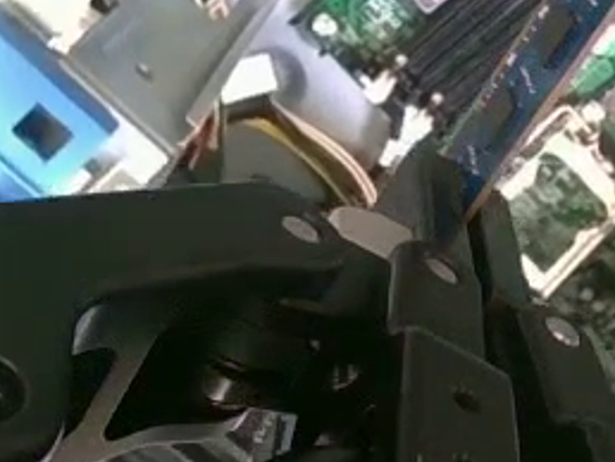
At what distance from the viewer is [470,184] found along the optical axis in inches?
5.81

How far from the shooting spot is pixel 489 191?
0.148m

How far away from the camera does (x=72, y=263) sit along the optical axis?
8.9 cm

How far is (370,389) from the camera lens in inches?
3.79

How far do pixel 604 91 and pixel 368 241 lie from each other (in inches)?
10.08

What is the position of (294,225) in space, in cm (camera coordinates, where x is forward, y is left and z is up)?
(11.4, 0.1, 0.1)

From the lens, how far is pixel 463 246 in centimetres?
13.2

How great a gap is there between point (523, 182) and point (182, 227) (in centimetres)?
28.9

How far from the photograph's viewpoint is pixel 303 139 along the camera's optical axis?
1.260 feet

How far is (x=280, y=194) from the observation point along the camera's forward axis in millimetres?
118

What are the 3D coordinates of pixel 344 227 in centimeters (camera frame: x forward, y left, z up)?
(12.6, -0.5, 0.0)

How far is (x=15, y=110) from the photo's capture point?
0.221 metres

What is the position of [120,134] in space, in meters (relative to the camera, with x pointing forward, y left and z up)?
(0.232, 0.044, 0.023)

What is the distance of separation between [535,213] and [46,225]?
0.315 metres

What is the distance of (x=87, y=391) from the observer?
0.304ft

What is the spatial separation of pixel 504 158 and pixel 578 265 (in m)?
0.260

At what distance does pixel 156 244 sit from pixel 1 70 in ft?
0.446

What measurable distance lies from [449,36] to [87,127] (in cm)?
17.0
